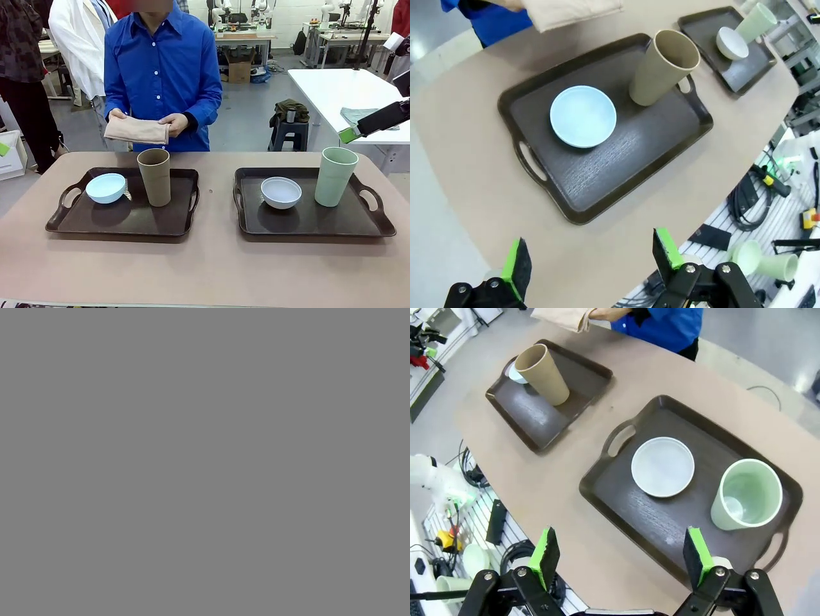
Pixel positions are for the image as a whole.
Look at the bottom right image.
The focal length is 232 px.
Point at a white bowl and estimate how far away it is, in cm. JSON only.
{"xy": [662, 467], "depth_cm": 44.7}
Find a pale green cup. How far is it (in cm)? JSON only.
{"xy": [745, 494], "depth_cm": 36.1}
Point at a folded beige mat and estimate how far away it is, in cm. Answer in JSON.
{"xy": [560, 318], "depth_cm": 51.2}
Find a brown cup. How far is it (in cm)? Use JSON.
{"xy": [541, 373], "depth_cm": 47.0}
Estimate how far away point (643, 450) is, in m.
0.438
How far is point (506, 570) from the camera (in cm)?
61.7
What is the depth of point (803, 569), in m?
0.321
